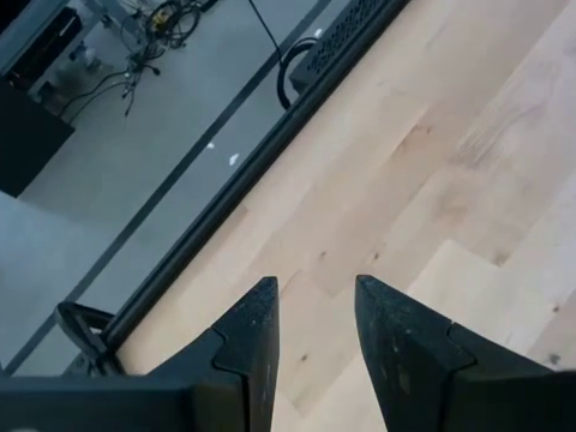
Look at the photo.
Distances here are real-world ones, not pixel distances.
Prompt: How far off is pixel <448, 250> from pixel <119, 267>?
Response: 1.692 metres

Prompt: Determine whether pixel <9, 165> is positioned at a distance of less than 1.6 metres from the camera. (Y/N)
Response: N

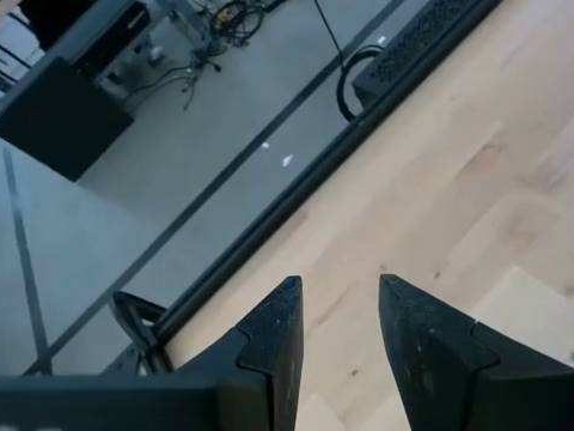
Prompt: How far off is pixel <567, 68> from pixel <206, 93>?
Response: 2.194 metres

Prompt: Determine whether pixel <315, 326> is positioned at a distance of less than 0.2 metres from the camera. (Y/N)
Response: N

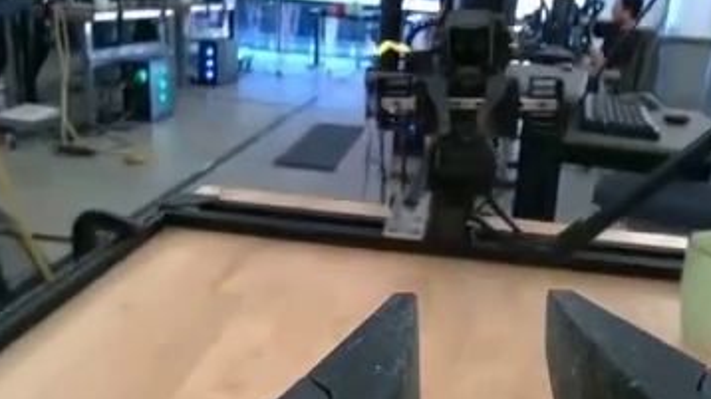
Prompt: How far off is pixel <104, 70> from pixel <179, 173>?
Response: 1.723 metres

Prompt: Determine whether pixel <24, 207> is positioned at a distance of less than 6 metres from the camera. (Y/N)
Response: Y

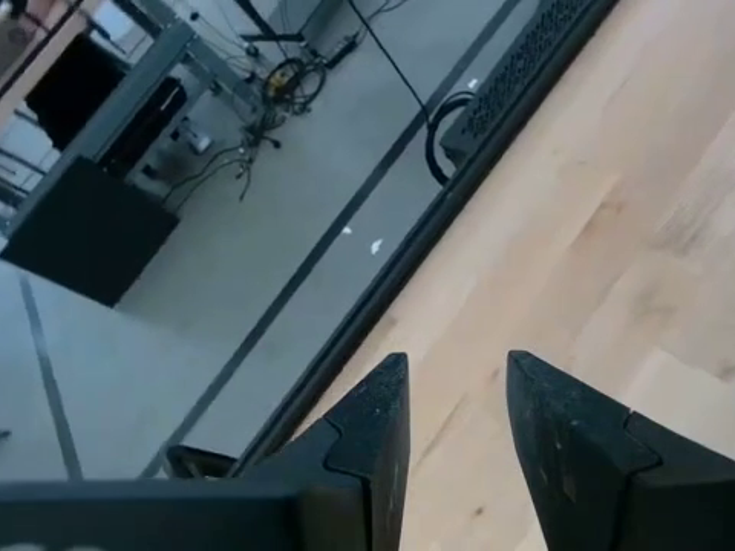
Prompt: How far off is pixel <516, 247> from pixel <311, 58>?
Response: 2.564 metres

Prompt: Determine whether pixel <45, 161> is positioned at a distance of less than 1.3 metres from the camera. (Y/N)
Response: N

